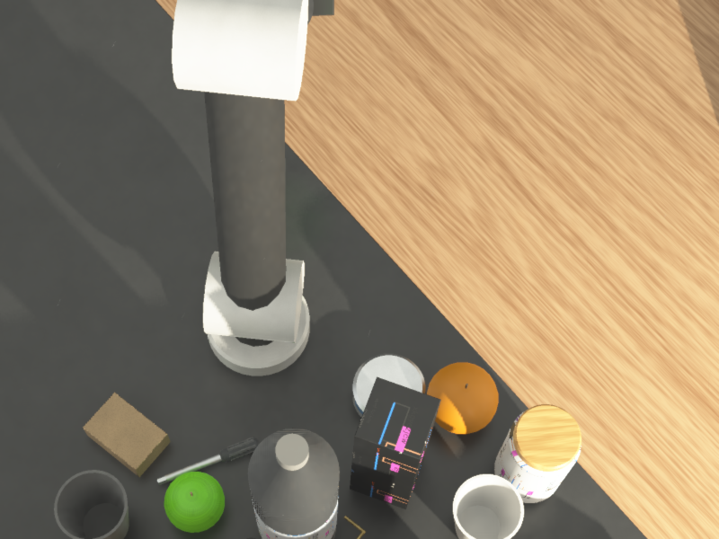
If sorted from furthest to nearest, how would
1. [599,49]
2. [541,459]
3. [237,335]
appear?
1. [599,49]
2. [237,335]
3. [541,459]

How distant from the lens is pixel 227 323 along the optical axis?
135.2cm

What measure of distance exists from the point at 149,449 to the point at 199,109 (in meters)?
0.473

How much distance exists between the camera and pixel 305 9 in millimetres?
1036

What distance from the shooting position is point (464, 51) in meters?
2.379

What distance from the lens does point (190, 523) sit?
1.328 meters

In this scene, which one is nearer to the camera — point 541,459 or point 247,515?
point 541,459

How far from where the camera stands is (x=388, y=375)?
1.420 metres

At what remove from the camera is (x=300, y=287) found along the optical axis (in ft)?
4.532

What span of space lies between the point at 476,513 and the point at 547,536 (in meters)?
0.084

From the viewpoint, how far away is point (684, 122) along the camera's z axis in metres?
2.327

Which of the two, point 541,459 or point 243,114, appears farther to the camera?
point 541,459

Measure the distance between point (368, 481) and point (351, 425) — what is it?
0.108 meters

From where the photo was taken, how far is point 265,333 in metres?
1.361

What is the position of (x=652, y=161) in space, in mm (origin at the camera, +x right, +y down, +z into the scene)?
(552, -204, 2290)

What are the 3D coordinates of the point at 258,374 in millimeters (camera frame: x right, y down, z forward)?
(-120, 124, 1441)

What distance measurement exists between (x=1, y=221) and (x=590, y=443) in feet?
3.467

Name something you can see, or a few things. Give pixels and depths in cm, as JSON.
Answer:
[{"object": "cup", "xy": [93, 507], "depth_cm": 137.7}]
